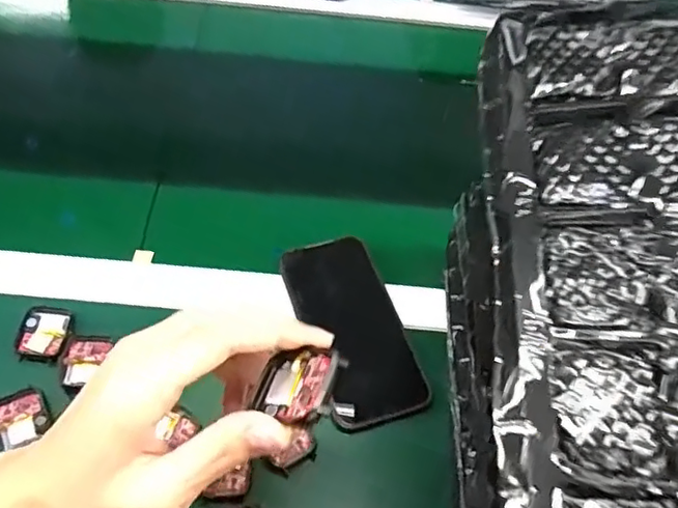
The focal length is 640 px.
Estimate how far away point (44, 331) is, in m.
0.487
